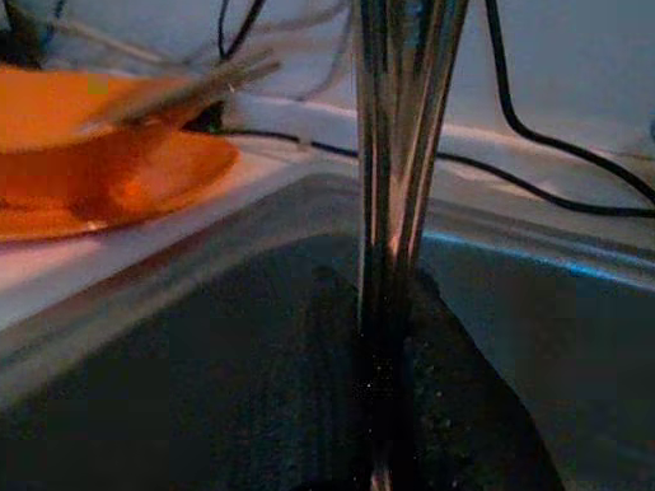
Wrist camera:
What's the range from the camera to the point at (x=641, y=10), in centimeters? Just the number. 29.1
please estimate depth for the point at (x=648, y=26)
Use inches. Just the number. 11.5
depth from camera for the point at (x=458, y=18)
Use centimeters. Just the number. 7.2
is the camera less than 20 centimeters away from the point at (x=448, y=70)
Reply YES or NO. YES
